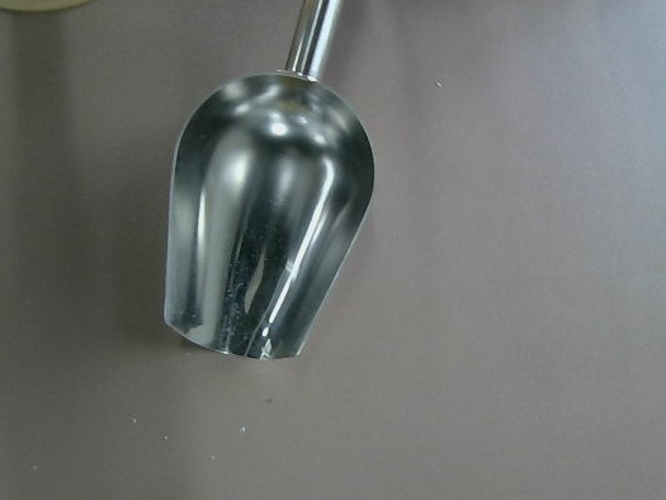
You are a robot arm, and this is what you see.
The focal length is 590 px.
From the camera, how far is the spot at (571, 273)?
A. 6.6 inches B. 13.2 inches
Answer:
B. 13.2 inches
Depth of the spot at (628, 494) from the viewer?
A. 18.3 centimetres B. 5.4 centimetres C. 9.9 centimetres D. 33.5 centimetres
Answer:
D. 33.5 centimetres
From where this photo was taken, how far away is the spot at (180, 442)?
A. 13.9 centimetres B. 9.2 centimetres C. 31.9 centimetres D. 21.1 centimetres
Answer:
C. 31.9 centimetres
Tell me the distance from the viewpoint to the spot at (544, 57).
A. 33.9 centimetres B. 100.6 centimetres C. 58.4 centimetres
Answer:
A. 33.9 centimetres
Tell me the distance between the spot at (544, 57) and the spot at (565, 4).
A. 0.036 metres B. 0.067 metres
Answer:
A. 0.036 metres
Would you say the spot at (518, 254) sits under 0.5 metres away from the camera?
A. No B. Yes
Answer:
B. Yes
